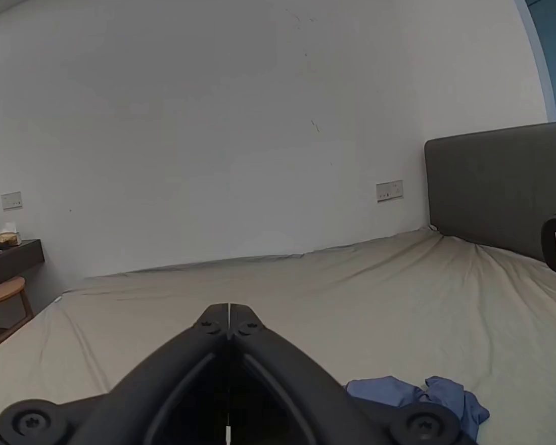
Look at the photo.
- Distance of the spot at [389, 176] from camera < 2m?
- Yep
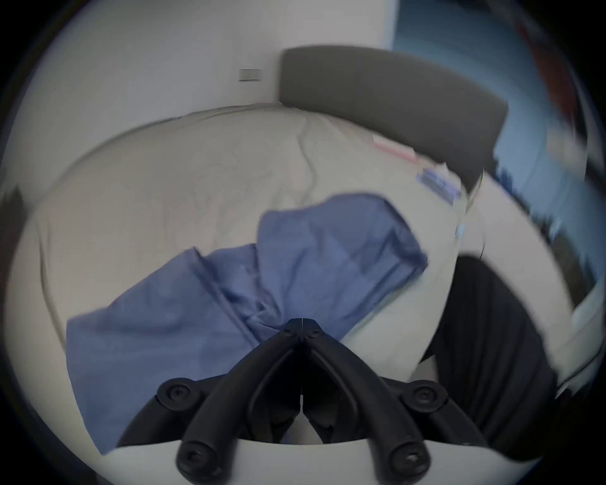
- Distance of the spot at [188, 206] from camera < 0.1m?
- Nope
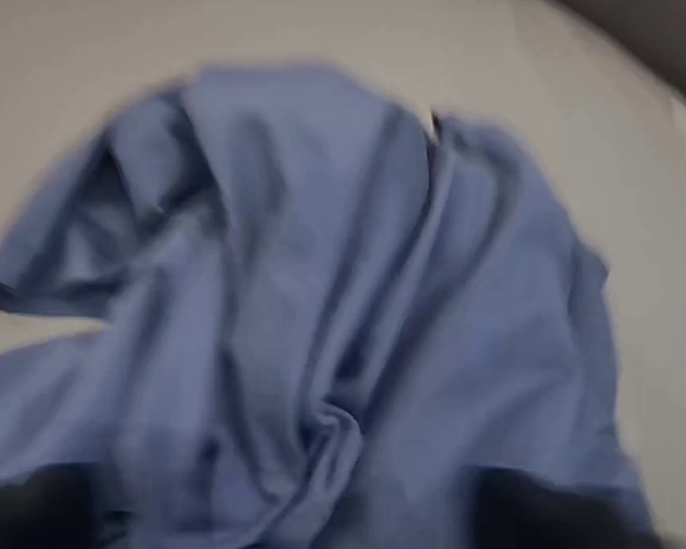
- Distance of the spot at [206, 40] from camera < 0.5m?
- Yep
